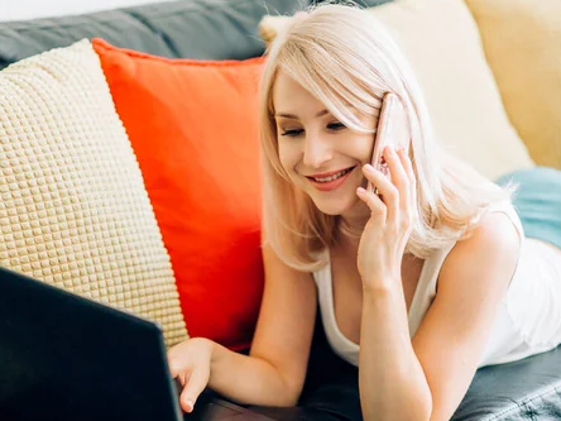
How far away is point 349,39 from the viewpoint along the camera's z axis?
1.36 m

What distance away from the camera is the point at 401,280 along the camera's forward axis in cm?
146

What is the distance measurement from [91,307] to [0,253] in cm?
40

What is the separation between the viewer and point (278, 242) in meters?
1.55

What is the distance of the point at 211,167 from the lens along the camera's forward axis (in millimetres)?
1607

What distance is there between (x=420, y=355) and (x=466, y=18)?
3.39 feet

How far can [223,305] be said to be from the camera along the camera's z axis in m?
1.59

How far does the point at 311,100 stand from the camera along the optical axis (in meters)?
1.36

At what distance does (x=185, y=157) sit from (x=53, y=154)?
0.25 meters

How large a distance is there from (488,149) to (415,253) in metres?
0.63

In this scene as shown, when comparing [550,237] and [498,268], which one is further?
[550,237]

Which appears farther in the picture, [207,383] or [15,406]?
[207,383]

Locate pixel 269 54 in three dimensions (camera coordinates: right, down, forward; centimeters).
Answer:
(-2, -22, 144)

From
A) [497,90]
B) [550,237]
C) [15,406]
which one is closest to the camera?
[15,406]

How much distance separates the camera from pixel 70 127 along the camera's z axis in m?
1.44

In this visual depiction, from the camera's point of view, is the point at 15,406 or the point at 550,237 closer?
the point at 15,406

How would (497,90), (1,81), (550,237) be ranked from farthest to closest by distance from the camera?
1. (497,90)
2. (550,237)
3. (1,81)

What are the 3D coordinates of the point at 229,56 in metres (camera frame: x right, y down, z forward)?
(-0.10, -0.29, 1.88)

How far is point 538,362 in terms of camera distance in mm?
1575

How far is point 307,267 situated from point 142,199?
0.28 m

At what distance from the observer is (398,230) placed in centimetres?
133

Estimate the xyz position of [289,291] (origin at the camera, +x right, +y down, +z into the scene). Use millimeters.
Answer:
(15, 128, 1579)

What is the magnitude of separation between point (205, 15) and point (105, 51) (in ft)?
1.09
